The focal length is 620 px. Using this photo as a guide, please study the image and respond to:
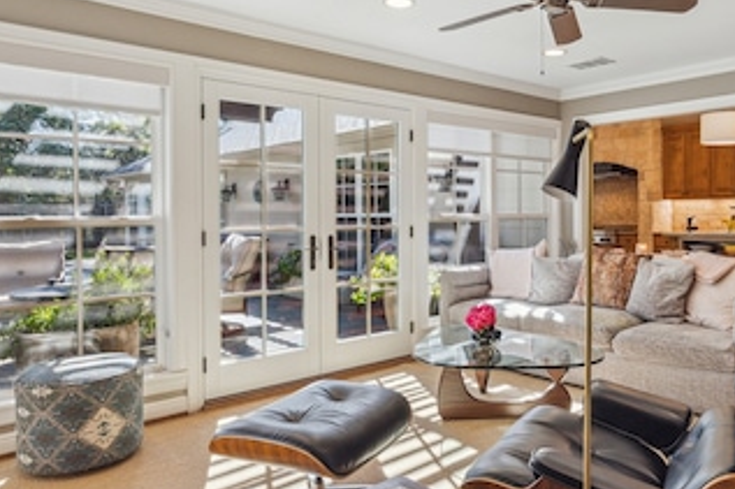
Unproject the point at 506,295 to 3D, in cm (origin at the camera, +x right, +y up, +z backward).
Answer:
(118, -41, -504)

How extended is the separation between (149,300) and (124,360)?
2.05 feet

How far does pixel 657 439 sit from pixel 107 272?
9.93 ft

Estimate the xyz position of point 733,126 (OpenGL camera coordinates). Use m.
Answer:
(3.40, 1.10, -5.26)

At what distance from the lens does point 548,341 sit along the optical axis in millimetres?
3382

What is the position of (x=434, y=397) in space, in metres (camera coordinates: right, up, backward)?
(0.46, -0.97, -4.01)

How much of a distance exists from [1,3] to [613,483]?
351 cm

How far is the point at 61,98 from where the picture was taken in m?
3.55

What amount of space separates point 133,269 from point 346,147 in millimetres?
1643

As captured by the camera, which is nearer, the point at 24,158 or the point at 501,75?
the point at 24,158

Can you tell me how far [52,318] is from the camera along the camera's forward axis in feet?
11.9

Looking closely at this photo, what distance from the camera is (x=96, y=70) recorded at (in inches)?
141

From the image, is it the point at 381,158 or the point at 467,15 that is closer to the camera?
the point at 467,15

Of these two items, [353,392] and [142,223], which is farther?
[142,223]

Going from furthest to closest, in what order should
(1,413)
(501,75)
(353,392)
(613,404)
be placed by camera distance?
1. (501,75)
2. (1,413)
3. (353,392)
4. (613,404)

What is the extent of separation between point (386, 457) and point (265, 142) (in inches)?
85.8

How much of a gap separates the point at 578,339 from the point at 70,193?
319cm

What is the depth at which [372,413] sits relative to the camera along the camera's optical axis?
2.60 meters

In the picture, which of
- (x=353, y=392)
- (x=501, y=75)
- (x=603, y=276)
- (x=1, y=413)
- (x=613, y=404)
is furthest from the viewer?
(x=501, y=75)

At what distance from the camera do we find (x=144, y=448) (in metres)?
3.44

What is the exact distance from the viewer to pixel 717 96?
15.6 ft

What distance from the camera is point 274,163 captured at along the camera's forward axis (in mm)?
4271

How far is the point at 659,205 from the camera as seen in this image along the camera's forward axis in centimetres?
782
